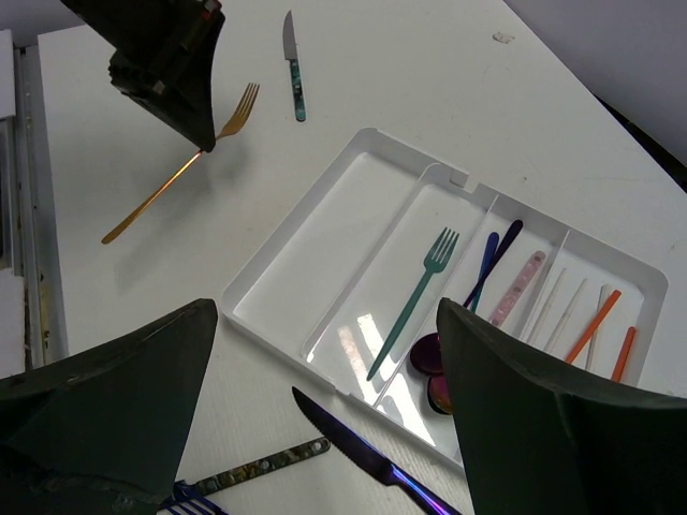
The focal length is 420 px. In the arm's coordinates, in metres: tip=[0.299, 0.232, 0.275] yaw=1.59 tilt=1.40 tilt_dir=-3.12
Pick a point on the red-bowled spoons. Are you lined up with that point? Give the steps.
Red-bowled spoons: at (428, 355)
Going straight down, the gripper lands at: (330, 425)
Gap right in the image ≈ 0.087 m
Gap up in the image ≈ 0.056 m
Image right, in the arm's axes = (cos(yaw), sin(yaw)) = (cos(1.59), sin(1.59)) = (-0.019, 1.000)
Image up, in the arm's axes = (-sin(yaw), cos(yaw)) = (-1.000, -0.019)
Move = gap right × image right + gap up × image up = 0.087 × (-0.019, 1.000) + 0.056 × (-1.000, -0.019) = (-0.058, 0.086) m
Target = tip + move = (0.299, 0.232) + (-0.058, 0.086) = (0.241, 0.318) m
Distance to move = √((-0.058)² + 0.086²) = 0.104 m
Lined up (within 0.02 m)? 0.104 ≥ 0.02, so no
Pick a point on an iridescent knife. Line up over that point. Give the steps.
Iridescent knife: at (365, 456)
Going straight down, the gripper lands at: (330, 425)
Gap right in the image ≈ 0.031 m
Gap up in the image ≈ -0.025 m
Image right, in the arm's axes = (cos(yaw), sin(yaw)) = (cos(1.59), sin(1.59)) = (-0.019, 1.000)
Image up, in the arm's axes = (-sin(yaw), cos(yaw)) = (-1.000, -0.019)
Move = gap right × image right + gap up × image up = 0.031 × (-0.019, 1.000) + (-0.025) × (-1.000, -0.019) = (0.024, 0.031) m
Target = tip + move = (0.299, 0.232) + (0.024, 0.031) = (0.323, 0.263) m
Distance to move = √(0.024² + 0.031²) = 0.039 m
Lined up before the move (within 0.02 m)? 0.039 ≥ 0.02, so no
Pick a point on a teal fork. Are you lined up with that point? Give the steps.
Teal fork: at (413, 302)
Going straight down, the gripper lands at: (330, 425)
Gap right in the image ≈ 0.081 m
Gap up in the image ≈ 0.118 m
Image right, in the arm's axes = (cos(yaw), sin(yaw)) = (cos(1.59), sin(1.59)) = (-0.019, 1.000)
Image up, in the arm's axes = (-sin(yaw), cos(yaw)) = (-1.000, -0.019)
Move = gap right × image right + gap up × image up = 0.081 × (-0.019, 1.000) + 0.118 × (-1.000, -0.019) = (-0.120, 0.079) m
Target = tip + move = (0.299, 0.232) + (-0.120, 0.079) = (0.179, 0.311) m
Distance to move = √((-0.120)² + 0.079²) = 0.144 m
Lined up (within 0.02 m)? 0.144 ≥ 0.02, so no
